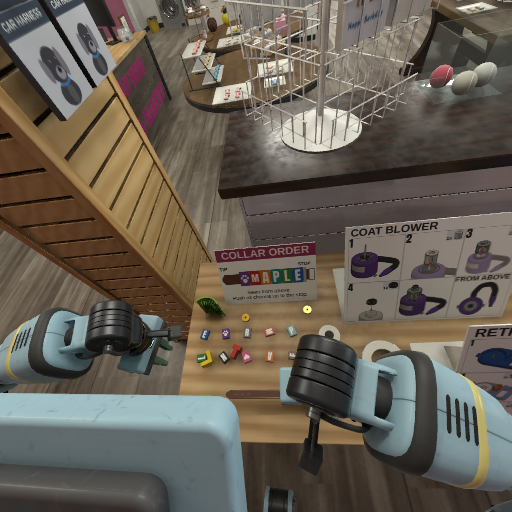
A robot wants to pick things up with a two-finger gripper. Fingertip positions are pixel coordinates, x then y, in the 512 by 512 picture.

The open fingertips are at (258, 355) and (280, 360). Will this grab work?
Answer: Yes

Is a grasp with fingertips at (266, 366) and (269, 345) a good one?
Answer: Yes

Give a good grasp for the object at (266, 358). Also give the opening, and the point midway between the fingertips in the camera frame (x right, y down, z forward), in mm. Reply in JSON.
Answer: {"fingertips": [[261, 354], [277, 357]], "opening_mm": 48, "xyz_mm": [40, 291, 709]}

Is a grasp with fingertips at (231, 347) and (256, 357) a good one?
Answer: Yes

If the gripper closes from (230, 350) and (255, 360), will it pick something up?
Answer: Yes

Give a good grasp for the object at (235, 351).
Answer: [[229, 350], [257, 358]]

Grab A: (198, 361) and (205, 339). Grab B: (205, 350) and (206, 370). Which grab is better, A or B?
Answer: B

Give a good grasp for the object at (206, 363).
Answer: [[206, 346], [209, 374]]

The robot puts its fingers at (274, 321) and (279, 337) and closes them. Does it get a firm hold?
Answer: No

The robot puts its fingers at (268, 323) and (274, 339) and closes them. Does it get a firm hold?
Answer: Yes

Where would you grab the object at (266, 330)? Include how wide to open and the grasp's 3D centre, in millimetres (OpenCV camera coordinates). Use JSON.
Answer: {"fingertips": [[267, 342], [272, 322]], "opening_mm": 64, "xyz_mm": [43, 234, 748]}

